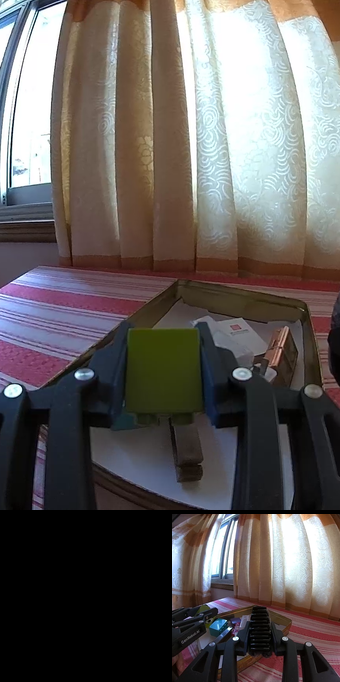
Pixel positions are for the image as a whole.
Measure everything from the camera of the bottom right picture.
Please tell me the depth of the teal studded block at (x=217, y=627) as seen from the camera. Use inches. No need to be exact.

8 inches.

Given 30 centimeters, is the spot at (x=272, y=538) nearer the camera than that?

No.

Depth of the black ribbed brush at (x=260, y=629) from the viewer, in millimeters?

89 millimeters.

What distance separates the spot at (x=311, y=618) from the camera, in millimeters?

362 millimeters.

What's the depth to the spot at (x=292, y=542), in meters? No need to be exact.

0.36 meters.

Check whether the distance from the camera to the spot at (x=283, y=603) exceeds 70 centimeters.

No.

